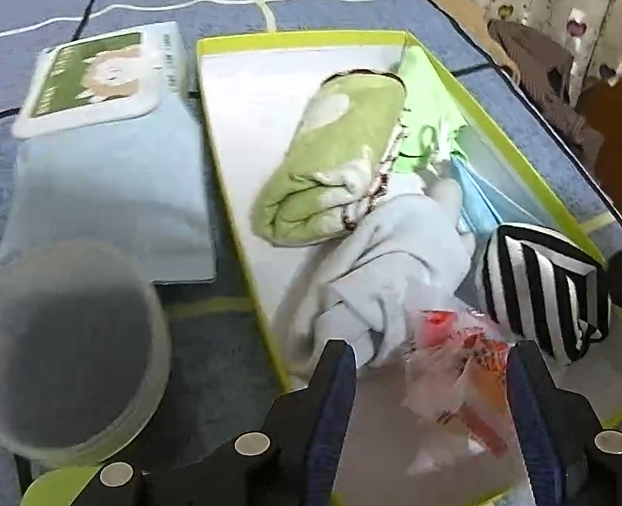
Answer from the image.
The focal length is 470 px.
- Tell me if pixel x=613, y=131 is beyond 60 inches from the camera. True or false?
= false
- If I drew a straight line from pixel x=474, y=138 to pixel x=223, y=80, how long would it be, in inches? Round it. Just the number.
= 6
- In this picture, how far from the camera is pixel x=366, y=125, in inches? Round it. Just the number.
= 8
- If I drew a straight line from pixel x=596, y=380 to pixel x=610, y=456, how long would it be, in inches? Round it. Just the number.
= 5
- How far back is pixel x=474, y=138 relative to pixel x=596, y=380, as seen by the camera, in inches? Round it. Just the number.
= 3
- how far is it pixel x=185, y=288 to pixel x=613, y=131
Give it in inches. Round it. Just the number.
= 40
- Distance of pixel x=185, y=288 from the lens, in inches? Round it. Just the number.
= 8
